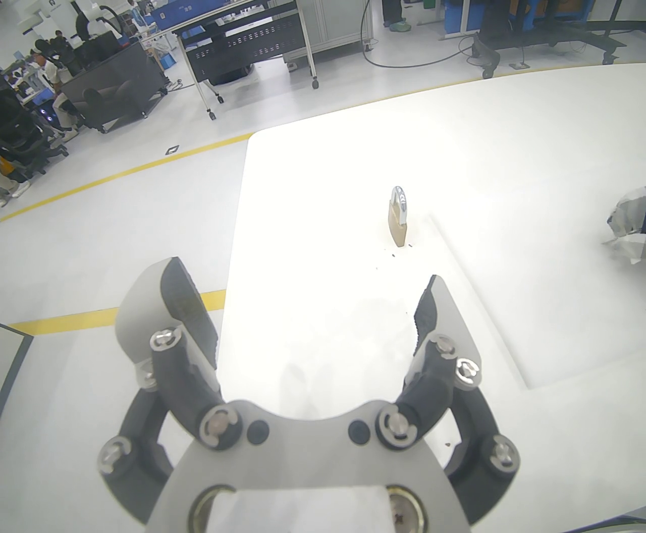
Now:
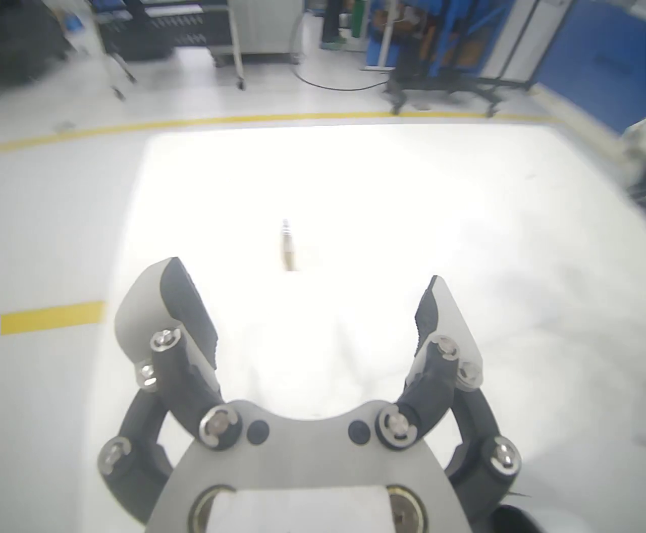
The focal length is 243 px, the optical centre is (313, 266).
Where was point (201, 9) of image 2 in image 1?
[272, 19]
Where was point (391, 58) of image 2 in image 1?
[475, 20]
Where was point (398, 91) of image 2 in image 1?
[488, 53]
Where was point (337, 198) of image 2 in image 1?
[446, 163]
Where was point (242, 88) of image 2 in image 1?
[316, 86]
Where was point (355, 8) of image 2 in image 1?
out of view
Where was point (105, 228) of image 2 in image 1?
[210, 231]
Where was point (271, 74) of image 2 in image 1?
[343, 67]
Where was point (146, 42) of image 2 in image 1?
[229, 62]
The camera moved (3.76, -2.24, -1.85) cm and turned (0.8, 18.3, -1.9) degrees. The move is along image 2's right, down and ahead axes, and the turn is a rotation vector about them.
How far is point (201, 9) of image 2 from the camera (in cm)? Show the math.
Match in image 1: (272, 19)
Lens distortion: too large to triangulate
Depth ≈ 169.4 cm
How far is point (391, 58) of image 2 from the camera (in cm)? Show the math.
Match in image 1: (475, 20)
Lens distortion: too large to triangulate
Depth ≈ 255.4 cm
